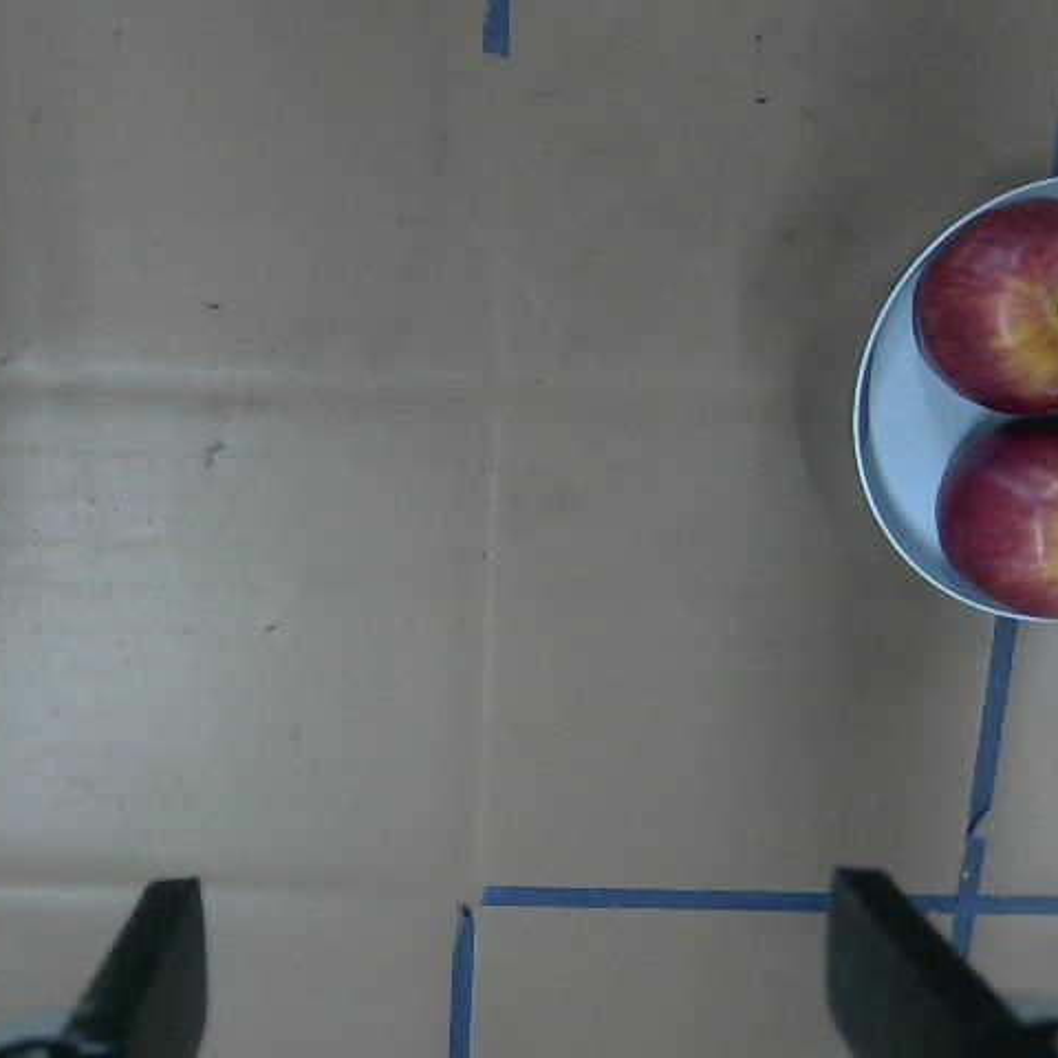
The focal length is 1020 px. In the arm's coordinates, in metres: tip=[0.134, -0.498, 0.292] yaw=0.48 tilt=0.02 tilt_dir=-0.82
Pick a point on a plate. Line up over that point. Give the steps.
Plate: pixel (895, 441)
Going straight down, the gripper lands at: (462, 579)
Gap right in the image ≈ 0.185 m
Gap up in the image ≈ 0.057 m
Image right, in the arm's axes = (cos(yaw), sin(yaw)) = (cos(0.48), sin(0.48)) = (0.887, 0.462)
Image up, in the arm's axes = (-sin(yaw), cos(yaw)) = (-0.462, 0.887)
Move = gap right · image right + gap up · image up = 0.185 · (0.887, 0.462) + 0.057 · (-0.462, 0.887) = (0.138, 0.136) m
Target = tip + move = (0.134, -0.498) + (0.138, 0.136) = (0.272, -0.362) m
Distance to move = √(0.138² + 0.136²) = 0.194 m
Lined up already (within 0.02 m)? 0.194 ≥ 0.02, so no
